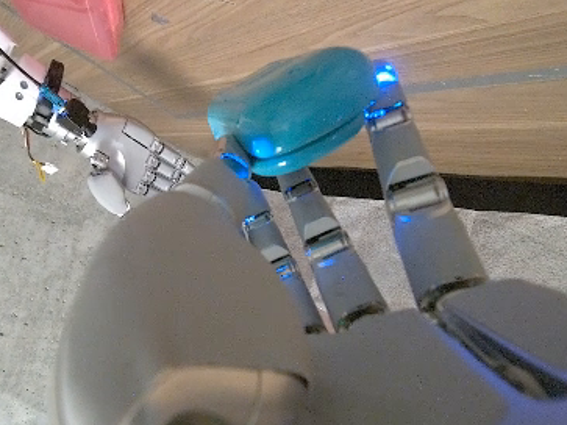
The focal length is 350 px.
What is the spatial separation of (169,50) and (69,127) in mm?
186

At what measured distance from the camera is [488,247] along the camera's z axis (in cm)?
54.9

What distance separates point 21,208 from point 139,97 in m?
0.383

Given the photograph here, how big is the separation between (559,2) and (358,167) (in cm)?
44.3

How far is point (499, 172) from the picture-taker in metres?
0.593

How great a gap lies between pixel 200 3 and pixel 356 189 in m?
0.433

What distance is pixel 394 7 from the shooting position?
0.342m

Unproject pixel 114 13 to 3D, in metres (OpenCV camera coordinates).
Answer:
(-0.191, -0.206, 0.381)

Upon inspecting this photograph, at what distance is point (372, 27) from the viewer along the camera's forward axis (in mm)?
369

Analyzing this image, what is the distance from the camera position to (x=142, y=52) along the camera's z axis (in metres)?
0.532

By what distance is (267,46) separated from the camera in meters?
0.437

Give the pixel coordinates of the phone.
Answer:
[292,100]

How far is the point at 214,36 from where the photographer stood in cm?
44.5

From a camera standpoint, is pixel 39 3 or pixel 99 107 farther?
pixel 99 107

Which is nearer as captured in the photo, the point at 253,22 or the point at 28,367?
the point at 253,22

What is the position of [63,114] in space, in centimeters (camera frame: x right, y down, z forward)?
(-27.1, -11.2, 39.3)

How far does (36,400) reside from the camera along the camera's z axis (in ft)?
2.623

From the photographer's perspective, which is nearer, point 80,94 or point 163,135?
point 80,94
